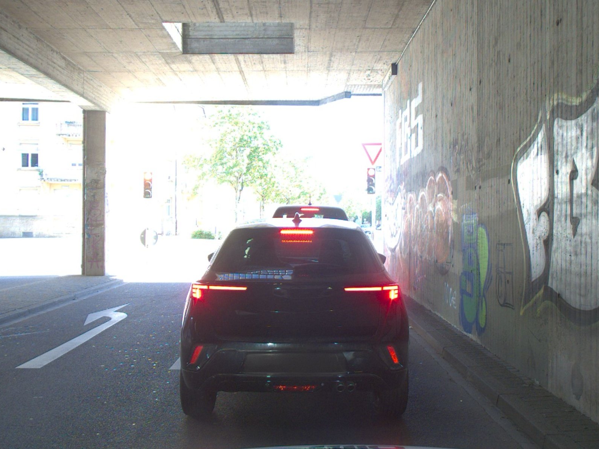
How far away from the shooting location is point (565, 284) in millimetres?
4986

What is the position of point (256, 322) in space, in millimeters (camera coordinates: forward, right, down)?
(4320, -307, 666)

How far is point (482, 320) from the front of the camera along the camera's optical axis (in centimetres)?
723

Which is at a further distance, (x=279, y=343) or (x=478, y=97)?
(x=478, y=97)

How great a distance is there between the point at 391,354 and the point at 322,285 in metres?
0.72

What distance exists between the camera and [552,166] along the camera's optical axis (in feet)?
17.2

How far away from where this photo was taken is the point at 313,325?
14.0ft

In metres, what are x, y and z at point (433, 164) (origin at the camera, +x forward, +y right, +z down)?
(10.00, 2.24, -0.96)

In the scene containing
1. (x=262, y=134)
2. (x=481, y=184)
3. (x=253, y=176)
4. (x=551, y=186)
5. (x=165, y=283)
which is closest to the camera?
(x=551, y=186)

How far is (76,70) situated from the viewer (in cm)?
1343

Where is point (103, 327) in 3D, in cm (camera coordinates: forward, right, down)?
(866, -276, 139)

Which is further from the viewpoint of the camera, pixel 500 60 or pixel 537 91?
pixel 500 60

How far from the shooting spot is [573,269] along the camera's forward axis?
4.84 m

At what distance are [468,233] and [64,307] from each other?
6953 millimetres

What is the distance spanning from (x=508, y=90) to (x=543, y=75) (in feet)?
3.12

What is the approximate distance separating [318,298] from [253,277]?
19.8 inches

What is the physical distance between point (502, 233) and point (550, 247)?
129 centimetres

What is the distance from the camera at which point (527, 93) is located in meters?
5.77

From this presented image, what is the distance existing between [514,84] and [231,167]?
4918 cm

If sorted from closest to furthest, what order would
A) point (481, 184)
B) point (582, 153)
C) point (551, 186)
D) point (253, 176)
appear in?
point (582, 153) < point (551, 186) < point (481, 184) < point (253, 176)

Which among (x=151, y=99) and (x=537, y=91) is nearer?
(x=537, y=91)

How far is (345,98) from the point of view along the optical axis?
16495 mm

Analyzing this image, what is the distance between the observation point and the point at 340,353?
428cm
